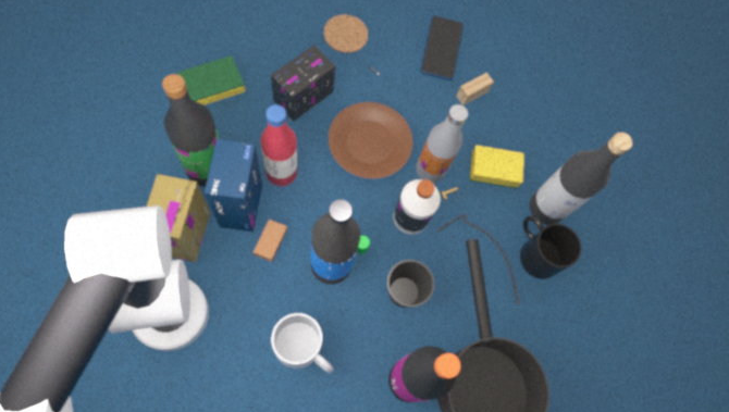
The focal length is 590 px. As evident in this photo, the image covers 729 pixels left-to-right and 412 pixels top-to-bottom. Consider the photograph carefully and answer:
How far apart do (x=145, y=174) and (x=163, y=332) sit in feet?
1.01

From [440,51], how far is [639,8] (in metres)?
0.52

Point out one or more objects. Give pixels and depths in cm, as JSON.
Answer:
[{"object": "bottle", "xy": [577, 180], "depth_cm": 97.4}, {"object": "block", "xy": [474, 88], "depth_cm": 119.6}]

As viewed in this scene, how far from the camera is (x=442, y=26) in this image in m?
1.28

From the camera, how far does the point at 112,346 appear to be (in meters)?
1.00

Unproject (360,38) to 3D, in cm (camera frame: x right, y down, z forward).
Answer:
(-0.8, -35.8, 125.3)

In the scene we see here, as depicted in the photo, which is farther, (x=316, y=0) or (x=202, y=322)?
(x=316, y=0)

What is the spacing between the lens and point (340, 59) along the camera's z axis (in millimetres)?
1235

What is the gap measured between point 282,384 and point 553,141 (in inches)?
28.58

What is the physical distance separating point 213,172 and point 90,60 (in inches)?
17.84

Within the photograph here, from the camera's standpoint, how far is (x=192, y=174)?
1063 mm

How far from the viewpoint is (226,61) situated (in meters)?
1.17

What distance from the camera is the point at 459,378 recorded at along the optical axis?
102.9 cm

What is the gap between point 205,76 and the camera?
115.8 centimetres

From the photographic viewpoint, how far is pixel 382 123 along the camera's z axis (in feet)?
3.90

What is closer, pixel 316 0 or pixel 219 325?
pixel 219 325

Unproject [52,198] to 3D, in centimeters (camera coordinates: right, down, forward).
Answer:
(-55.9, -1.4, 107.7)
